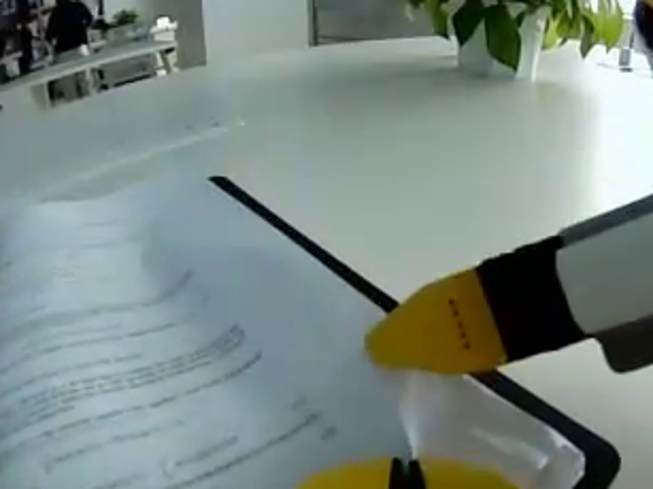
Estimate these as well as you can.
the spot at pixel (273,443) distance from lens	5.0 inches
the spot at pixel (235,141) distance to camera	16.4 inches
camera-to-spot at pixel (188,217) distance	10.6 inches
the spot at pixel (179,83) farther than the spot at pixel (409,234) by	20.4 inches
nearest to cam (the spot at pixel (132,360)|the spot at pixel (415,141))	the spot at pixel (132,360)
